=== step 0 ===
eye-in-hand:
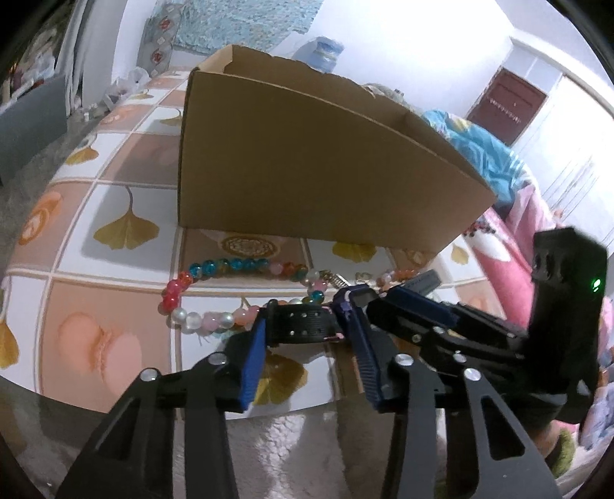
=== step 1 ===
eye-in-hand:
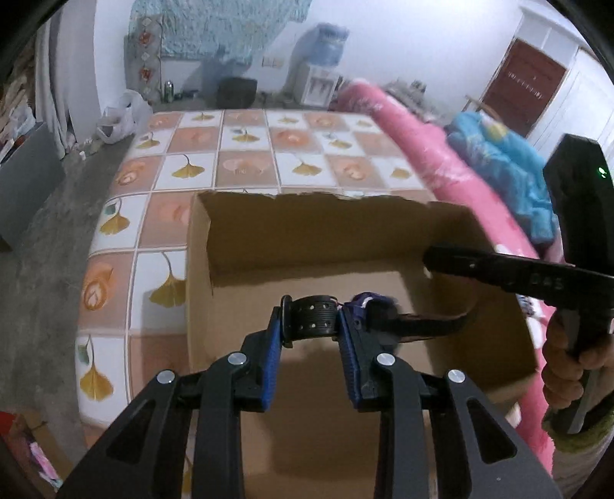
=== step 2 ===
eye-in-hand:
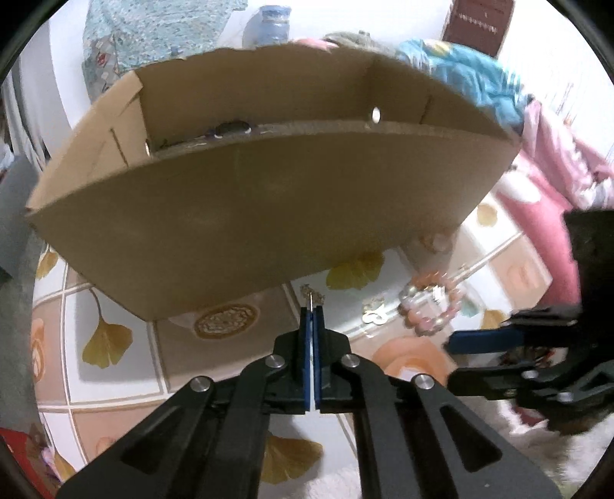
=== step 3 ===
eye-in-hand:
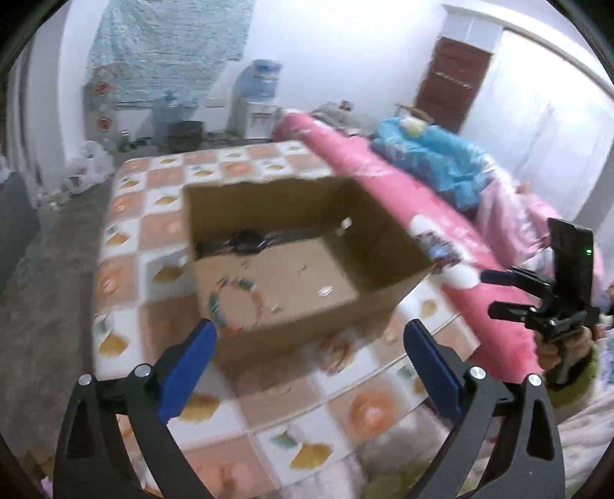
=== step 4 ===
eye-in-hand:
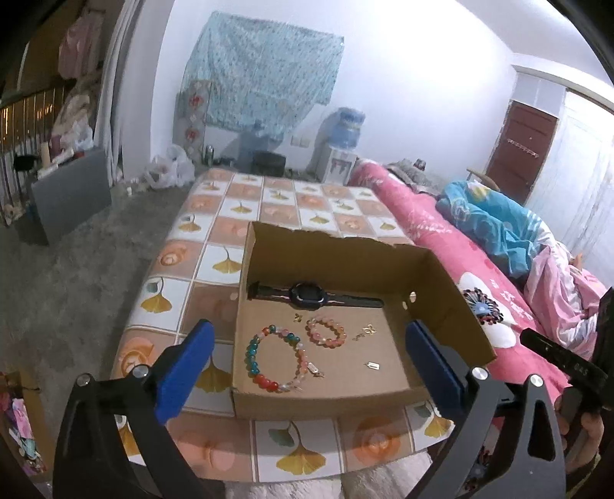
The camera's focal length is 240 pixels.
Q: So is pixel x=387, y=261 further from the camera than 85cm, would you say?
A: No.
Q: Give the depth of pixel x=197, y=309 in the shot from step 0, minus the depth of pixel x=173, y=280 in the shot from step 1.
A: -9.4cm.
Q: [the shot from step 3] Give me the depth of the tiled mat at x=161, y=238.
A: 35.3cm.
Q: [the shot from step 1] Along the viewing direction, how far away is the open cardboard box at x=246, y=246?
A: 21.2cm.
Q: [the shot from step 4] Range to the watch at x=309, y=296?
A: 35.9cm.
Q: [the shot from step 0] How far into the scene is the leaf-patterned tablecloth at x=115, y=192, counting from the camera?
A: 14.6cm.
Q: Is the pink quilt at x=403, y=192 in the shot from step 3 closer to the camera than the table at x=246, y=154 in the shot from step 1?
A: No.
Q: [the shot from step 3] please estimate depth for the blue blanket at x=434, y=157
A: 69.3cm.
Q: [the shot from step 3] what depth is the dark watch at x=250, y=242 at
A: 37.5cm.
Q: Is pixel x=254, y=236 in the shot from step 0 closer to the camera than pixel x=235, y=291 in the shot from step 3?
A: Yes.
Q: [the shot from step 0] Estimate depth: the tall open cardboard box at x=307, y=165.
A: 13.5cm.
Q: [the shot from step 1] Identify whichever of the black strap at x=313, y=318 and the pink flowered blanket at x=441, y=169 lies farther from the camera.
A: The pink flowered blanket.
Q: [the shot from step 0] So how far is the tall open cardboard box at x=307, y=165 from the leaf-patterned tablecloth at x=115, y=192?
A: 16.4cm.
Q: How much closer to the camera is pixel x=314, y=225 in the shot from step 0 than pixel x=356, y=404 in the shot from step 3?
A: 6.8cm.
